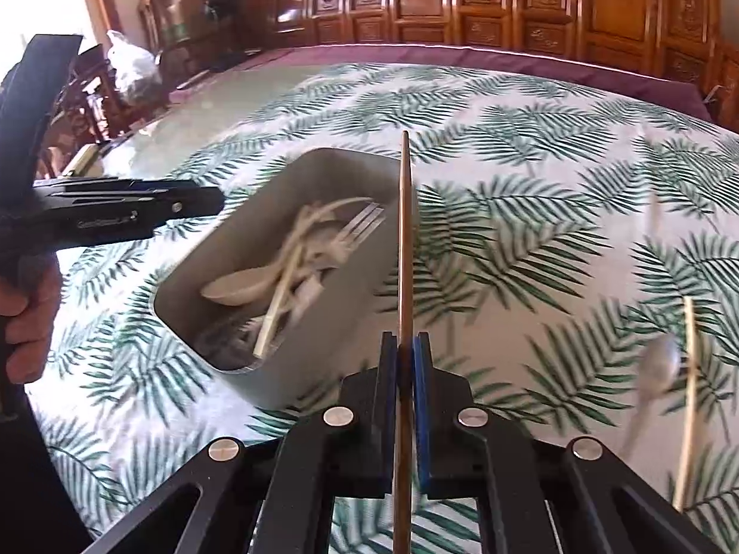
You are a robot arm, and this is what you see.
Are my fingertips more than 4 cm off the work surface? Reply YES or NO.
YES

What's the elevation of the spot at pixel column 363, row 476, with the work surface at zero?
13.0 cm

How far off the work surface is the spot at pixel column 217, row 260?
3.2 cm

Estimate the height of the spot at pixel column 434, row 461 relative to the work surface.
12.8 cm

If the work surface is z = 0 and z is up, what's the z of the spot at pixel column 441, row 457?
12.7 cm

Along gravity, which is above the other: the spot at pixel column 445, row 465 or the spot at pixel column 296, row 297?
the spot at pixel column 445, row 465

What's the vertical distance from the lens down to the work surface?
20.8 cm

